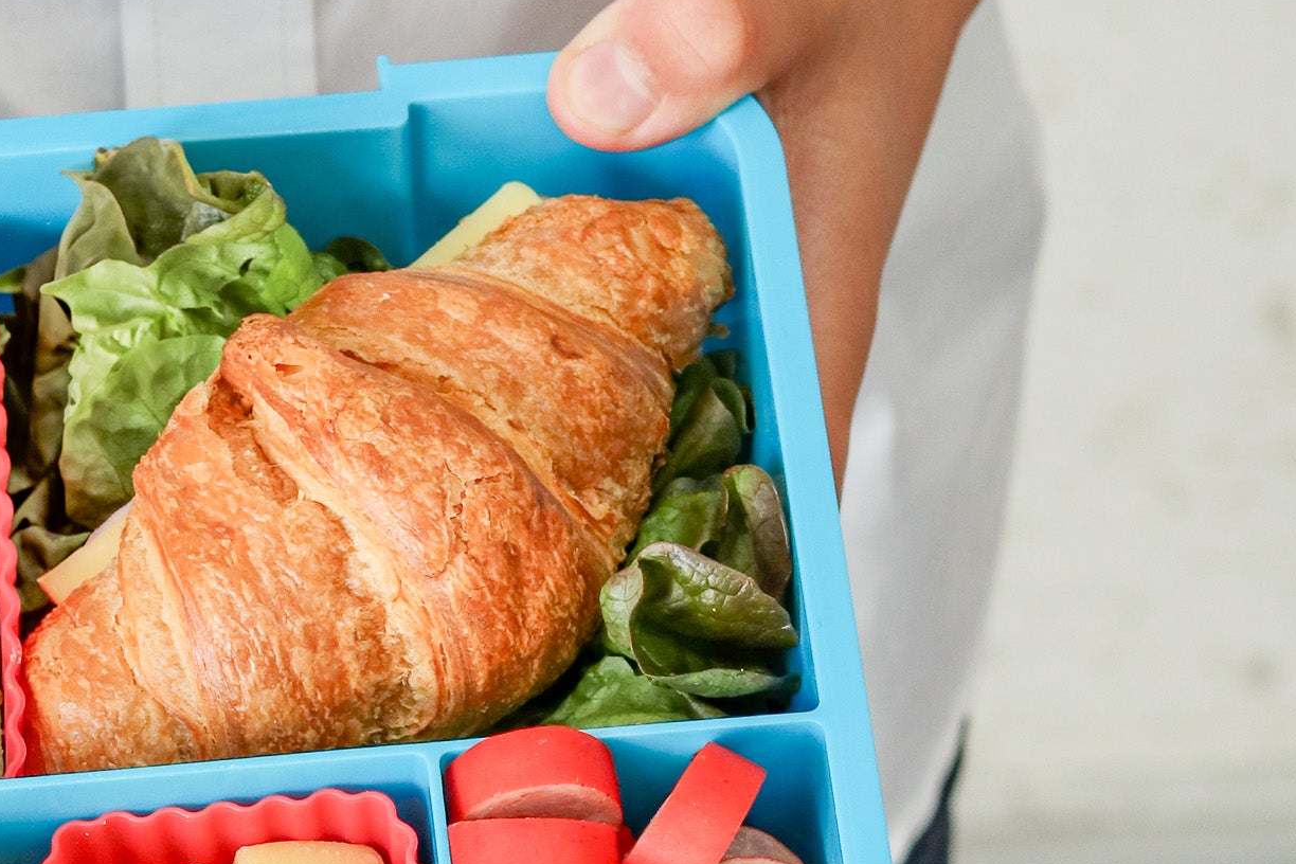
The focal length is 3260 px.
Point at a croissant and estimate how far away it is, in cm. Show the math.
Position in the image: (390, 503)
Edges: (45, 770), (715, 244)
Span in the image = sqrt((715 - 45)^2 + (770 - 244)^2) = 852 px
True span ≈ 12.2 cm
Depth = focal length * true span / span in the image = 3260 * 12.2 / 852 = 46.7 cm
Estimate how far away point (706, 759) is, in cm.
43.7
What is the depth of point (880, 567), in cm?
57.5
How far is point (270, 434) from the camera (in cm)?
46.5
